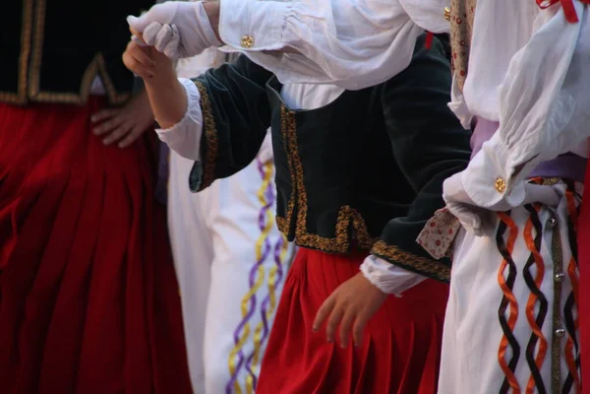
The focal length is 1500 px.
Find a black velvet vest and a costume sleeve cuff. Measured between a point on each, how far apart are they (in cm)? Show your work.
Black velvet vest: pixel (336, 170), depth: about 215.6 cm
Costume sleeve cuff: pixel (186, 126), depth: about 221.4 cm
Difference in the image plane: about 23.0 cm
Depth difference = 221.4 - 215.6 = 5.8 cm
Straight-line distance = sqrt(difference in the image plane^2 + depth difference^2) = sqrt(23.0^2 + 5.8^2) = 23.7 cm
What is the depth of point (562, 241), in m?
1.744
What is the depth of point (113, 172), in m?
2.907
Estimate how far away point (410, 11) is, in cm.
189.8
